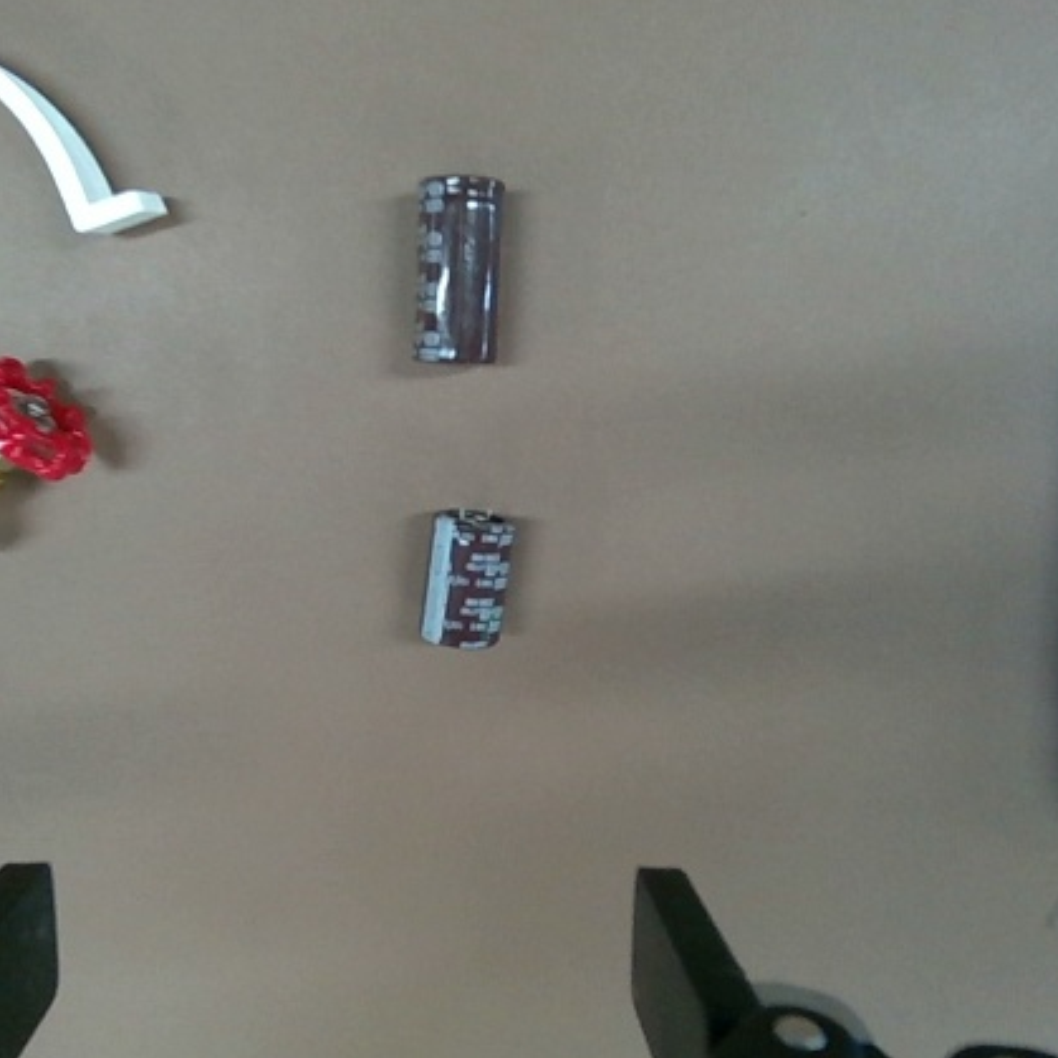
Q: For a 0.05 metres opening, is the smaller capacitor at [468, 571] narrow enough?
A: Yes
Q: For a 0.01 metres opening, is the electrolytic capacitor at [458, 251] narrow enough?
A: No
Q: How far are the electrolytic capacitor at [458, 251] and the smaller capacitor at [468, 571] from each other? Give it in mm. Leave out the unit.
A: 110
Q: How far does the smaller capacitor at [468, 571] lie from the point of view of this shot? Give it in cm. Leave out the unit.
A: 34.8
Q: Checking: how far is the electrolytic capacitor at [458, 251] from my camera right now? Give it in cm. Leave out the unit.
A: 32.5
